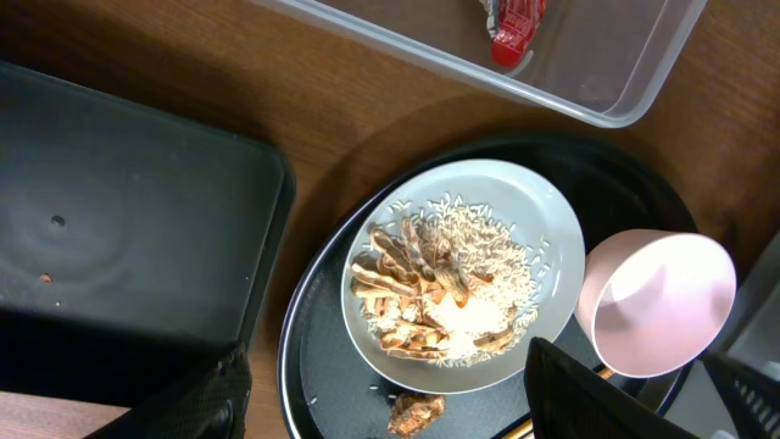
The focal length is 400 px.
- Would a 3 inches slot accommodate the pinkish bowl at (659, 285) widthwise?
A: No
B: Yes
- A: No
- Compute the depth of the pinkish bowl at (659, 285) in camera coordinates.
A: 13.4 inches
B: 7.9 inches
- A: 13.4 inches
